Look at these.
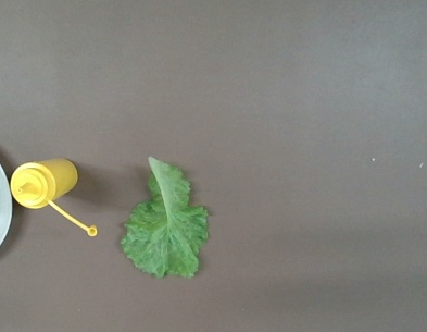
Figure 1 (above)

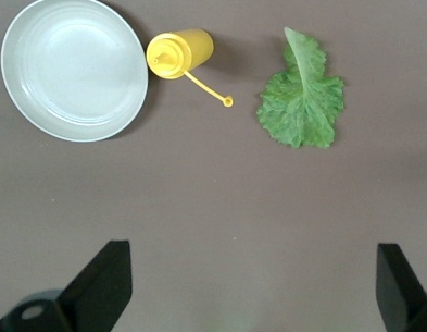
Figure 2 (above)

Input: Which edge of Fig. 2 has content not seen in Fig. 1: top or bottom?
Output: bottom
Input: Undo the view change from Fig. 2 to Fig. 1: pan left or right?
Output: left
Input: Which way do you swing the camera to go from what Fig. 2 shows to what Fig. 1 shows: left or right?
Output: right
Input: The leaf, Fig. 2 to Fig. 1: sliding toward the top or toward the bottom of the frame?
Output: toward the bottom
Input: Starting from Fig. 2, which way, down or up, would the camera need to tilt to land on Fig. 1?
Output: up
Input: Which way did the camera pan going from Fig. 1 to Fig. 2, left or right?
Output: left
